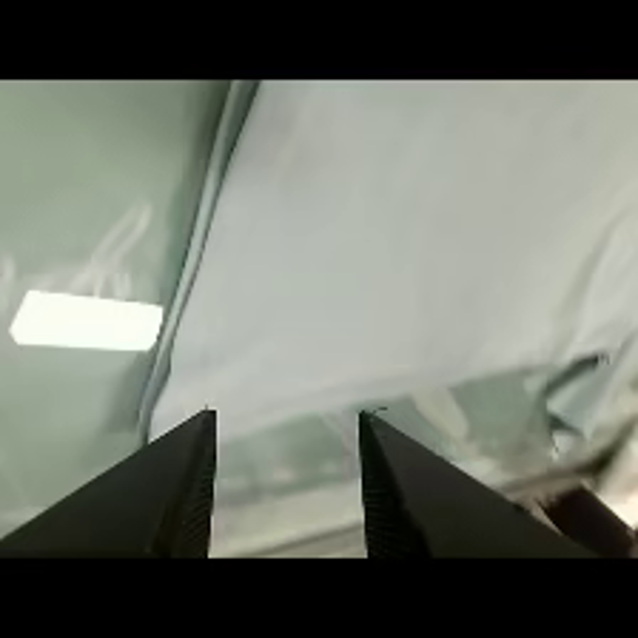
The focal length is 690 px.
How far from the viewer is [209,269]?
247 millimetres

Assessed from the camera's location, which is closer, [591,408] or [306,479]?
[306,479]

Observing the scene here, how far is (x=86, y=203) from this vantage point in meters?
0.20

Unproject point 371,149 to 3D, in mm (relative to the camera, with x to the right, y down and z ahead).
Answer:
(28, -69, 261)

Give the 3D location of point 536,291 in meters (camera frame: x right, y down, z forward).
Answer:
(0.147, -0.023, 0.418)

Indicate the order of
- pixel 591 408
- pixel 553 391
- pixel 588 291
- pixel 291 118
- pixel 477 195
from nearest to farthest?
pixel 291 118 → pixel 477 195 → pixel 588 291 → pixel 553 391 → pixel 591 408

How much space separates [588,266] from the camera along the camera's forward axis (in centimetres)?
44.2

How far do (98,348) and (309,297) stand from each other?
0.09 metres

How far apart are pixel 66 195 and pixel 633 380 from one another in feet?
2.06

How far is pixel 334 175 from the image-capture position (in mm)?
257

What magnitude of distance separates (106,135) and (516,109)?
0.620 ft

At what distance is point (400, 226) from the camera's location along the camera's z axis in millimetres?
299

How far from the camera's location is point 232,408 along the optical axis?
305mm

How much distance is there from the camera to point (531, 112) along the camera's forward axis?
1.009 feet

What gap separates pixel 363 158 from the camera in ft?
0.86

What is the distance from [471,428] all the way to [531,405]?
0.08m

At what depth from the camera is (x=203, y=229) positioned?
0.770 feet

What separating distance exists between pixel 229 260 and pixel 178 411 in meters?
0.07

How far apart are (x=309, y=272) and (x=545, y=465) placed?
484 millimetres

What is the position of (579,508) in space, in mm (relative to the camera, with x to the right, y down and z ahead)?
(300, 189, 725)

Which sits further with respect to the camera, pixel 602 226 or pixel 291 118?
pixel 602 226

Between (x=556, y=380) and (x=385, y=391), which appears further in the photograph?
(x=556, y=380)

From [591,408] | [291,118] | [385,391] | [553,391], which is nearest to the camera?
[291,118]
